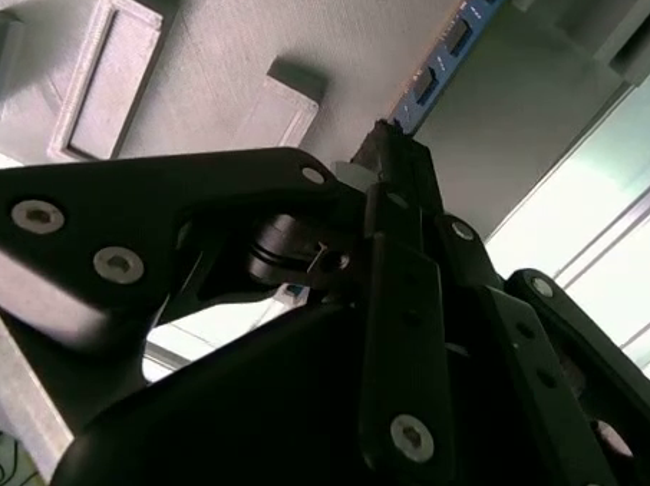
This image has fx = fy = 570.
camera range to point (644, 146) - 17.3 cm.
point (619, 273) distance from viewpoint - 20.1 cm.
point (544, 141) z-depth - 17.0 cm.
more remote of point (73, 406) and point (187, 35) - Point (187, 35).
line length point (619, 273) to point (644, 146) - 5.0 cm.
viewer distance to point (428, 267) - 9.8 cm.
